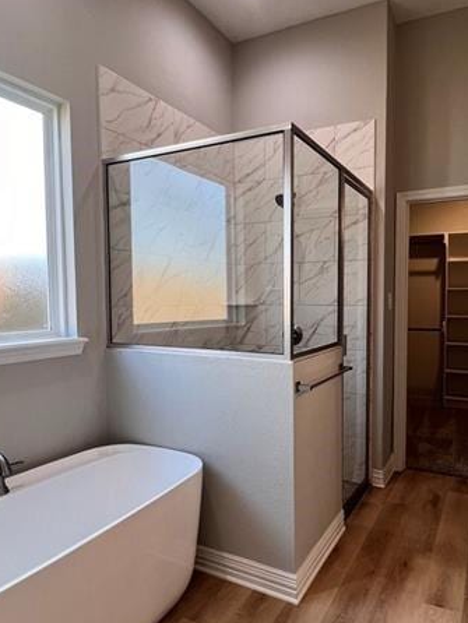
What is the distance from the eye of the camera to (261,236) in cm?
267

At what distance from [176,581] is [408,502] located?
1.58 metres

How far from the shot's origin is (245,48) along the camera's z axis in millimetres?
3337

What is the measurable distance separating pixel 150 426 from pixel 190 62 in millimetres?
2311

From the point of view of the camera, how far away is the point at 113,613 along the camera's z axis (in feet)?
4.93

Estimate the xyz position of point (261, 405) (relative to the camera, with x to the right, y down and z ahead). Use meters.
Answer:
(0.13, 0.41, 1.86)

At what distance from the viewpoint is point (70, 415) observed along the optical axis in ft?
7.30

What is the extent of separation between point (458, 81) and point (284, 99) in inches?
47.1

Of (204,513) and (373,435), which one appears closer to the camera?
(204,513)

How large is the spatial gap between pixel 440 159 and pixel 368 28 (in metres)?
0.97

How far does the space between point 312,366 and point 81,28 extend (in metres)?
1.97

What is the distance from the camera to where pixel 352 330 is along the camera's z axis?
281 cm

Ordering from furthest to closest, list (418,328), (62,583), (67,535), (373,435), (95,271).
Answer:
1. (418,328)
2. (373,435)
3. (95,271)
4. (67,535)
5. (62,583)

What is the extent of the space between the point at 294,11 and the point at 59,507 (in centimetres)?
320

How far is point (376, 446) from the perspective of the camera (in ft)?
9.39

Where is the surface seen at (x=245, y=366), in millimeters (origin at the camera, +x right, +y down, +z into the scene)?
(64, 244, 1910)

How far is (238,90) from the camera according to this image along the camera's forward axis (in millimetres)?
3389

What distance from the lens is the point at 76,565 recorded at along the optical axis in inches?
53.8

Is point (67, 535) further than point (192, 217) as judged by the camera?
No

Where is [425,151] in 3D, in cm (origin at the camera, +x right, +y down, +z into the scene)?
(135, -111, 291)

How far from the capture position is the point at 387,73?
2.75 metres

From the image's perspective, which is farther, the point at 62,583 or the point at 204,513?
the point at 204,513

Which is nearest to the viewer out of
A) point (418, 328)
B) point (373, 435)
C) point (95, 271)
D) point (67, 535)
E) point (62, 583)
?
point (62, 583)
